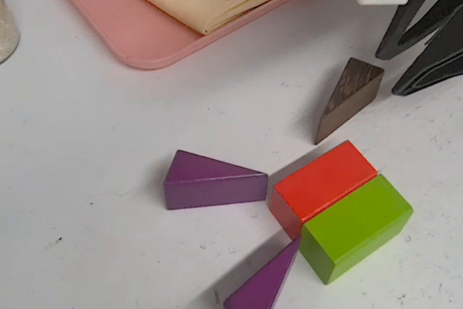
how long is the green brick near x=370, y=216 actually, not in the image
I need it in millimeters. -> 66mm
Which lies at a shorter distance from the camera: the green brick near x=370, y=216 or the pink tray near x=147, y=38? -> The green brick
